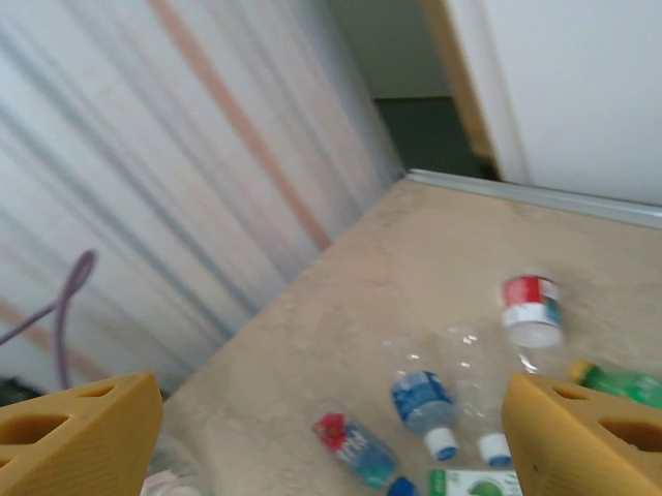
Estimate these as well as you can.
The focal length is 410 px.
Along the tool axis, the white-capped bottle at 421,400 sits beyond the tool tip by 26.3 cm.
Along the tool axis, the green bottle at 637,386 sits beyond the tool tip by 20.6 cm.
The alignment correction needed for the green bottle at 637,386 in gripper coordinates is 27.9 cm right and 20.9 cm down.
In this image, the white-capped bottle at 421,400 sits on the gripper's right.
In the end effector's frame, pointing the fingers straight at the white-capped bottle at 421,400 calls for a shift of 10.1 cm right and 29.0 cm down.
